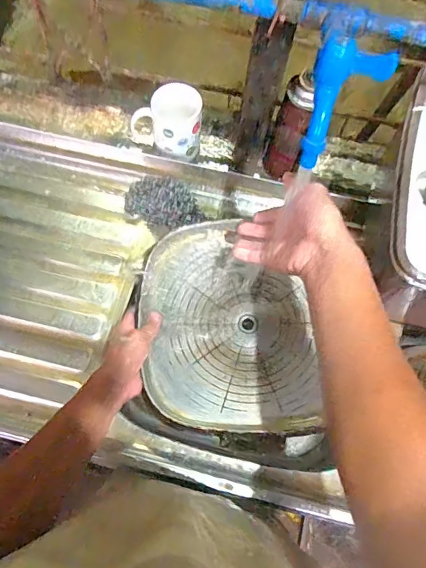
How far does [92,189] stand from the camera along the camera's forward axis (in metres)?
0.772

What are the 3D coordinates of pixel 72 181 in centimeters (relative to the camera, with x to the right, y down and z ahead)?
(-24.6, -17.0, 77.8)

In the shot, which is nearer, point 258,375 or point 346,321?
point 346,321

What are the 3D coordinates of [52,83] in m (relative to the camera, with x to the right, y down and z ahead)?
(-0.305, -0.365, 0.867)

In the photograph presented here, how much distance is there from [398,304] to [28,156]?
2.186 feet

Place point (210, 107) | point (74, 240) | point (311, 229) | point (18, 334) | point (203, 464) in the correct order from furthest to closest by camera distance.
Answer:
point (210, 107) > point (74, 240) > point (18, 334) > point (203, 464) > point (311, 229)

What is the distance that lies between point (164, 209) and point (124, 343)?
0.270m

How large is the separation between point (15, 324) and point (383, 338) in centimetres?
50.8

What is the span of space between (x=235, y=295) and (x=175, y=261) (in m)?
0.103

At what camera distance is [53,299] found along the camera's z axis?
0.670m

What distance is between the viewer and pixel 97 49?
82.1 centimetres

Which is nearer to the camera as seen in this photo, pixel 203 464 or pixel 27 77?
pixel 203 464

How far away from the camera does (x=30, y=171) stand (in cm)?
78.4

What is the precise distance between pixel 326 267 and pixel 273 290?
0.678 ft

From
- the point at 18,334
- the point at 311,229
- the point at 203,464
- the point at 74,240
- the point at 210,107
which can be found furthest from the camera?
the point at 210,107

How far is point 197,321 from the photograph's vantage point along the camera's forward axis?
63.7cm

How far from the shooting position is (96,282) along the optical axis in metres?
0.698

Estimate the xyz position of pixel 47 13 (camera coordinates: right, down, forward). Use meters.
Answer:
(-0.285, -0.447, 0.799)

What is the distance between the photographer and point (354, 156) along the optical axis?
84.7 centimetres

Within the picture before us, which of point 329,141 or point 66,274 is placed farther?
point 329,141

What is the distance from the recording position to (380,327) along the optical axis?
1.317 feet

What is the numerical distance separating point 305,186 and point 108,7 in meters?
0.519

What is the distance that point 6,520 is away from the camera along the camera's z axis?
1.245ft
